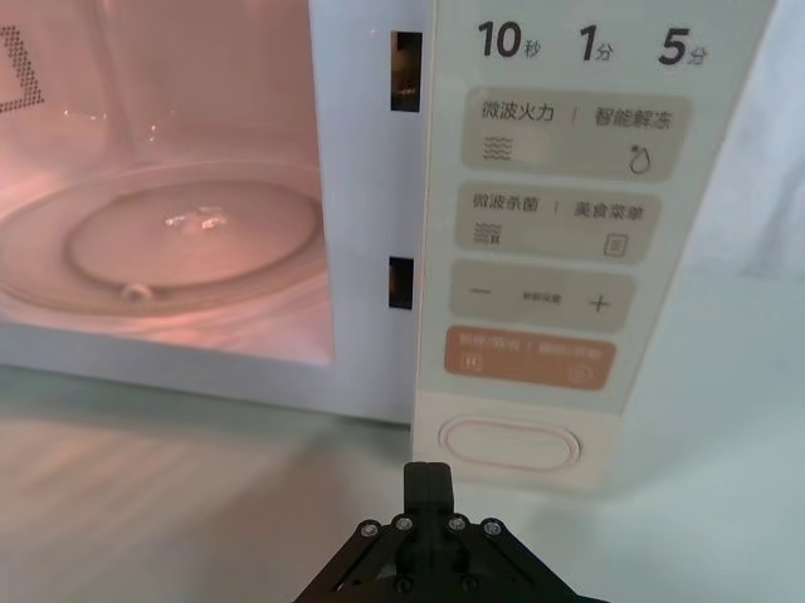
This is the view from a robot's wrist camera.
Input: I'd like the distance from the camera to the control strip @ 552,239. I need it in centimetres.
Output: 15.3 cm.
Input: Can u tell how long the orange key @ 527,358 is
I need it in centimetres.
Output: 5.9 cm.
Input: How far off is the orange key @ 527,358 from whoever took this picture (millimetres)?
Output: 179 mm.
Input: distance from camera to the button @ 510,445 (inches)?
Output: 8.1 in.
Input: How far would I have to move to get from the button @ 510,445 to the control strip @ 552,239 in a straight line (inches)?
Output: 3.7 in.
